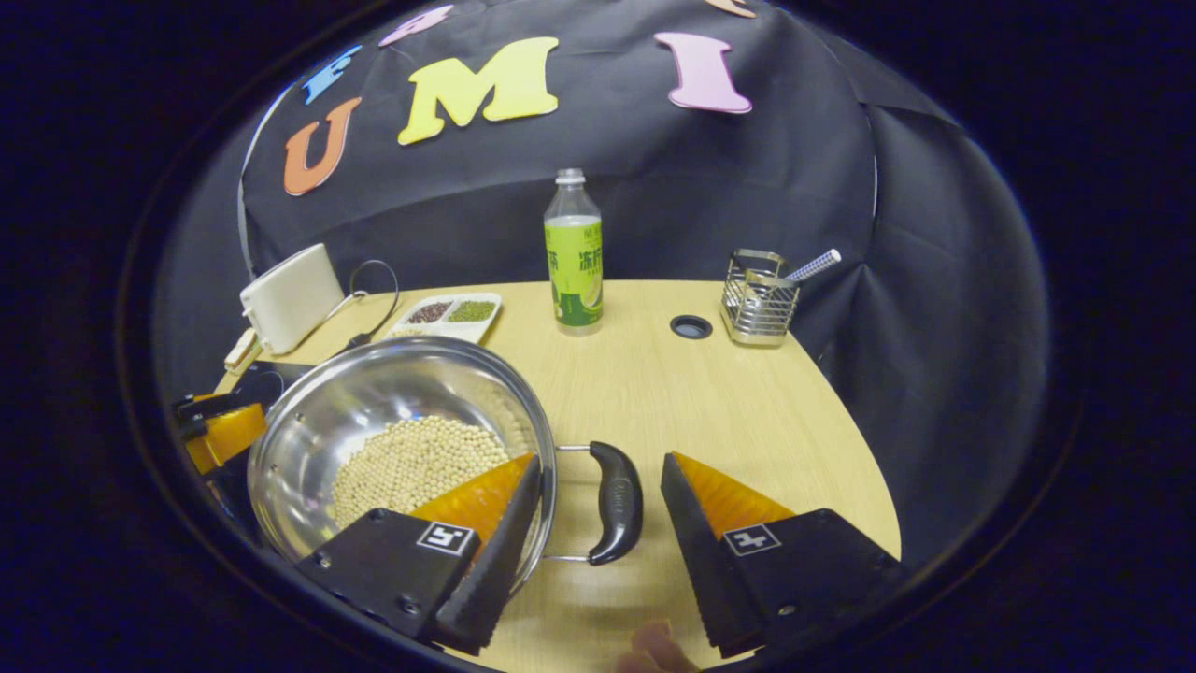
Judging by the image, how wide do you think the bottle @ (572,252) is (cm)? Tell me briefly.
It's about 6.0 cm across.
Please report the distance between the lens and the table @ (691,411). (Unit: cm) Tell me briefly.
The depth is 26.1 cm.
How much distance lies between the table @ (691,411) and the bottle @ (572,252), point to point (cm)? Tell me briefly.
21.6 cm or so.
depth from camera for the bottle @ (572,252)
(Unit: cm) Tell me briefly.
Around 30.2 cm.
